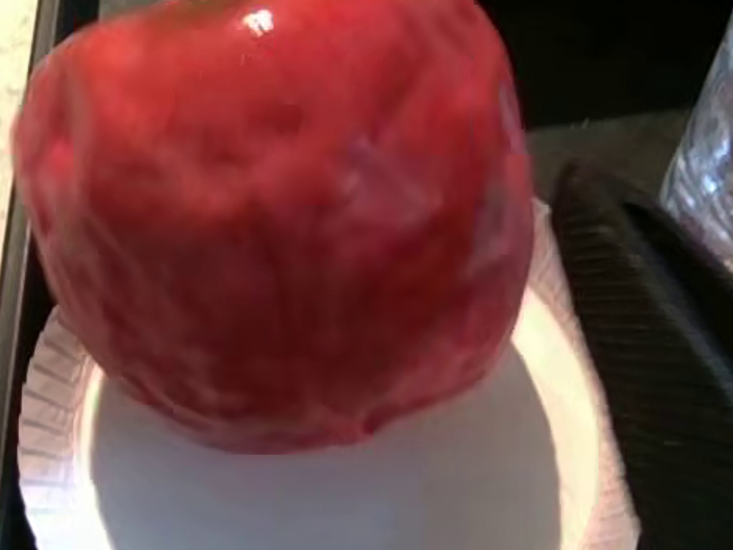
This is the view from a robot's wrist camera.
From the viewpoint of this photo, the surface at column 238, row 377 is 131 mm away.
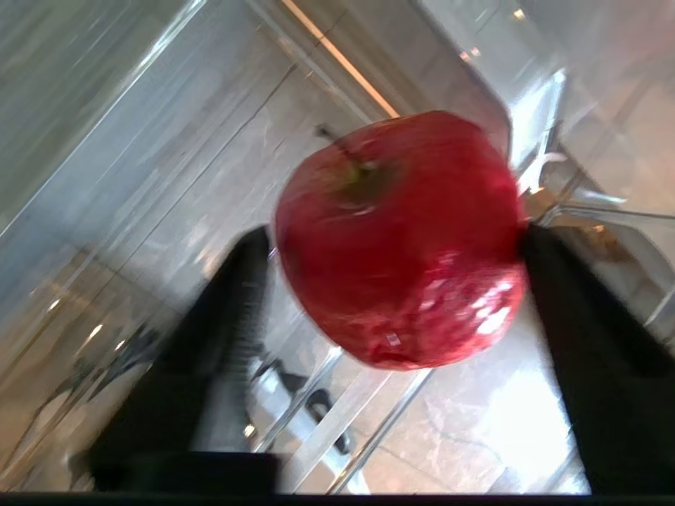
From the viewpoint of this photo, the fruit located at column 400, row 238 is 102 mm away.
